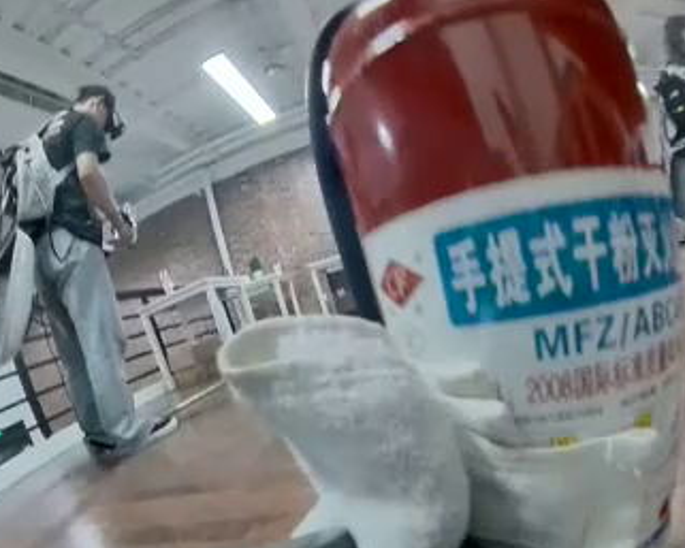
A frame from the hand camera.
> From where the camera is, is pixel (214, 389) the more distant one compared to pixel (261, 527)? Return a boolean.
True
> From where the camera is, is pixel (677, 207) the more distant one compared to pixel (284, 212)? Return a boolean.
False
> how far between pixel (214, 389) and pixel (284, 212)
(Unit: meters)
3.05 meters.
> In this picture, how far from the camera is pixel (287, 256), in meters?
4.59 meters.
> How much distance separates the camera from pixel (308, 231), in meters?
4.54 meters.
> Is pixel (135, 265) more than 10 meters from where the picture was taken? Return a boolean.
False
